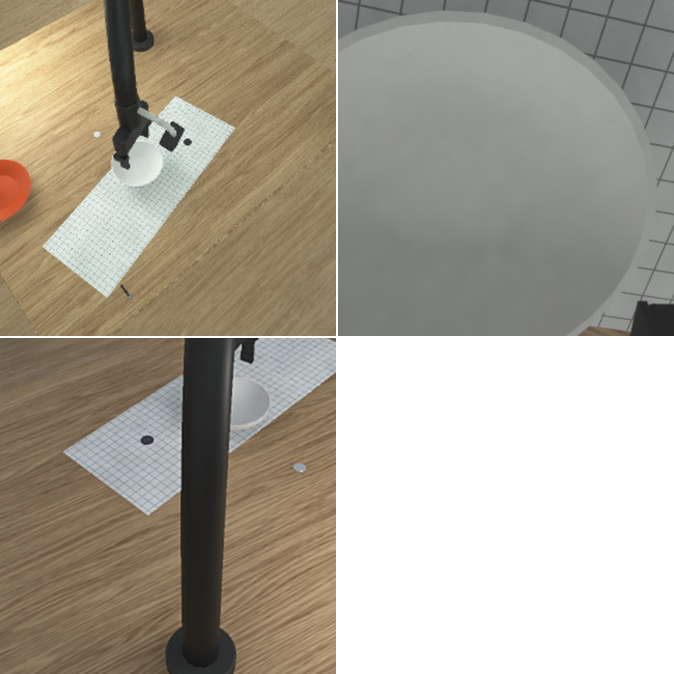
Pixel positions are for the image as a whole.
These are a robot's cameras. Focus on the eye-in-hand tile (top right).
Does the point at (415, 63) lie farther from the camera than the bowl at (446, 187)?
no
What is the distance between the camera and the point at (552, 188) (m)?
0.214
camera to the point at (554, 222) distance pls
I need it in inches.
8.6
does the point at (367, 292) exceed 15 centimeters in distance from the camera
yes
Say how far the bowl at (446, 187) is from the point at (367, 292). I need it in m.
0.053
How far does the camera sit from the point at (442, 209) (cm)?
21.4
